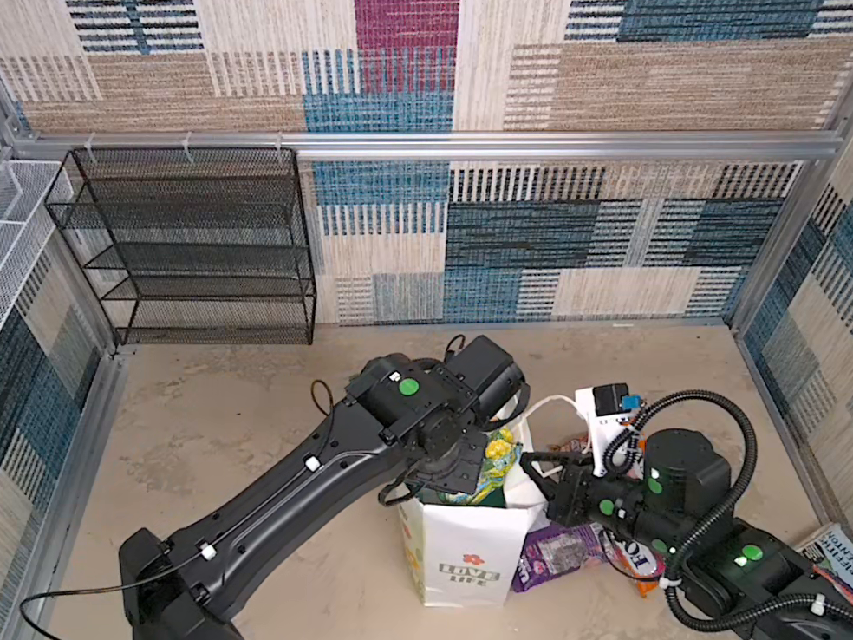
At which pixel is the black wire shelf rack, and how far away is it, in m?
(196, 244), 1.135 m
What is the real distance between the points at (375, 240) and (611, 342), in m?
0.480
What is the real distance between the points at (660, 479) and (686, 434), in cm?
5.2
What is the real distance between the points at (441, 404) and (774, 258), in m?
0.941
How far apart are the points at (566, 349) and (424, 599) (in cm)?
55.7
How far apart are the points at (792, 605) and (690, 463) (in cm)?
13.1
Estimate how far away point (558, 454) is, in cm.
69.9
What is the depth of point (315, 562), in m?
0.941
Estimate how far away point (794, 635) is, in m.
0.511
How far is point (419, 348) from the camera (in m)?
1.230
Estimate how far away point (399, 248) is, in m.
1.157
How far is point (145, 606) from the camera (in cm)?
50.7
